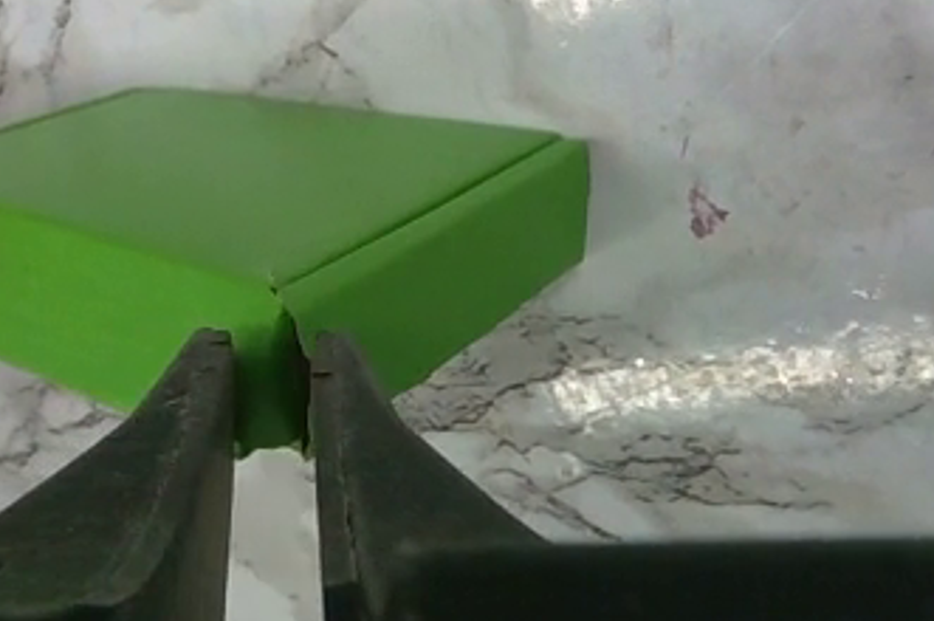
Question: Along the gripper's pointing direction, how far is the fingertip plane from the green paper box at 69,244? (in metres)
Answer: 0.03 m.

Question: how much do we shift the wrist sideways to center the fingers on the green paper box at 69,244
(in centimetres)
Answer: Left by 3 cm.

